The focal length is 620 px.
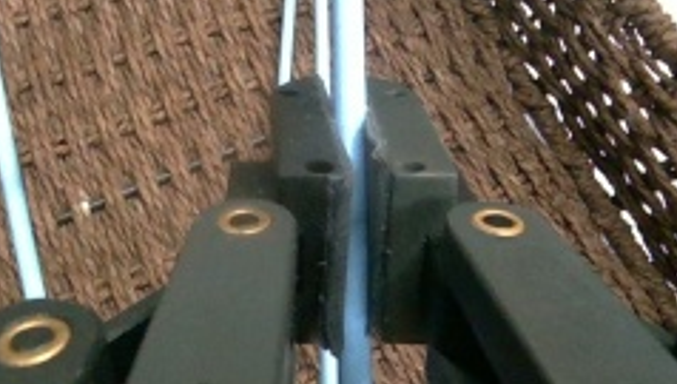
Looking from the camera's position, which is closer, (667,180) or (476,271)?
(476,271)

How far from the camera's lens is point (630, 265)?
0.231 m

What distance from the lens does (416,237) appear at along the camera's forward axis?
8.8 centimetres

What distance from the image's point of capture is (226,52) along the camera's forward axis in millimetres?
222

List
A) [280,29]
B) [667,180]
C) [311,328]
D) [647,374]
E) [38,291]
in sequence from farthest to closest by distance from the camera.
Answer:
1. [280,29]
2. [667,180]
3. [38,291]
4. [311,328]
5. [647,374]

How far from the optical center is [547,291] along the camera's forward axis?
0.068 m

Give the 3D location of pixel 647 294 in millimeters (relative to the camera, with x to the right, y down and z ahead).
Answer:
(110, 37, 229)

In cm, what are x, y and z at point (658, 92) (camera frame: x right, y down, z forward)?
(10.0, -3.1, 20.0)

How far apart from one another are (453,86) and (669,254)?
0.313 ft

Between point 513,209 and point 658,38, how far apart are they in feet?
0.480

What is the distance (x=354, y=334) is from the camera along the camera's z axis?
95 mm

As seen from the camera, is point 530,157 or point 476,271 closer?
point 476,271

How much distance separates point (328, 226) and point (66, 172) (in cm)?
13.5

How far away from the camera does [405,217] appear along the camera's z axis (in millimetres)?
87

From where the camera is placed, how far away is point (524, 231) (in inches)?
3.11

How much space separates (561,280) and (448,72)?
0.600ft

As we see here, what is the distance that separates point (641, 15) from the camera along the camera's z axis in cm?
20.1

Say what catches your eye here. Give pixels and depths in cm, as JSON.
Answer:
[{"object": "basket floor", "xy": [163, 58], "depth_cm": 21.4}]
